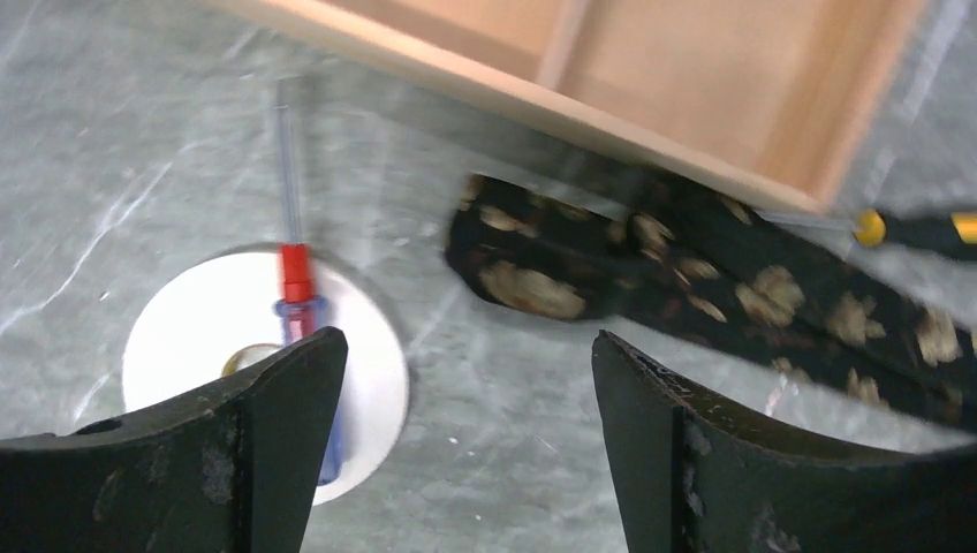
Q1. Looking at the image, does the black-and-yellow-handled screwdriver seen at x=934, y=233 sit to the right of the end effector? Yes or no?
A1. yes

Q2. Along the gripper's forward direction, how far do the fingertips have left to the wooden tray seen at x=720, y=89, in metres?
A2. 0.120 m

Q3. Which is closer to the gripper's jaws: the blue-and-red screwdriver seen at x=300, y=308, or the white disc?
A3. the blue-and-red screwdriver

